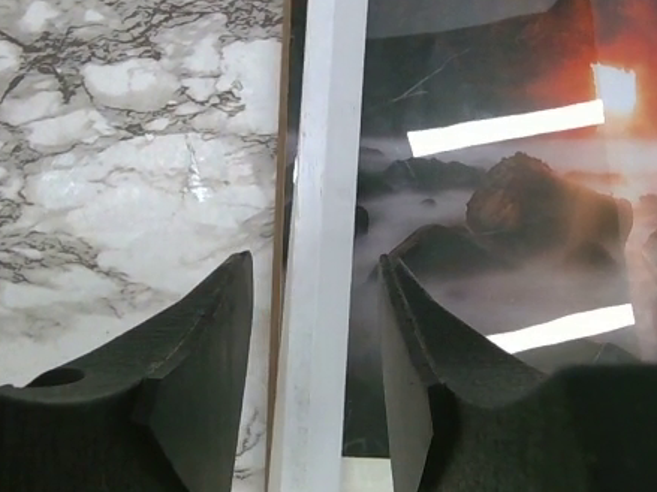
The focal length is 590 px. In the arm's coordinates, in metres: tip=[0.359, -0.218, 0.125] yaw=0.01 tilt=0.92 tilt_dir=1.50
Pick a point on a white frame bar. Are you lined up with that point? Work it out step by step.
White frame bar: at (315, 325)
Spot straight below the gripper: (300, 248)
Error right in the picture ≈ 0.007 m
Error up in the picture ≈ -0.033 m
Picture right, in the arm's axes = (cos(yaw), sin(yaw)) = (cos(0.01), sin(0.01)) = (1.000, 0.010)
Picture up, in the arm's axes = (-sin(yaw), cos(yaw)) = (-0.010, 1.000)
Move = error right × picture right + error up × picture up = 0.007 × (1.000, 0.010) + (-0.033) × (-0.010, 1.000) = (0.007, -0.033) m
New position = tip + move = (0.359, -0.218) + (0.007, -0.033) = (0.366, -0.251) m
Distance to move = √(0.007² + (-0.033)²) = 0.034 m
Lined up (within 0.02 m)? 0.034 ≥ 0.02, so no
